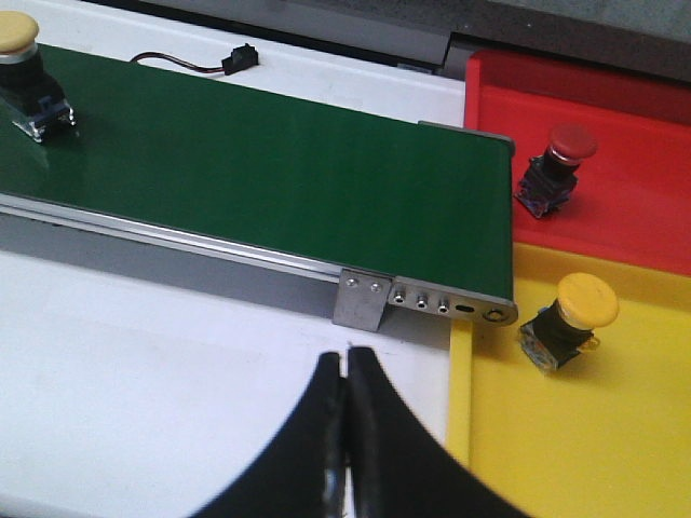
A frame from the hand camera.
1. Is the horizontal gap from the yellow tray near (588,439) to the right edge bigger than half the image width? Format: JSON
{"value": "no"}
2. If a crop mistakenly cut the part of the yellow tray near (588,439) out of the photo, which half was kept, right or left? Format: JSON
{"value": "left"}
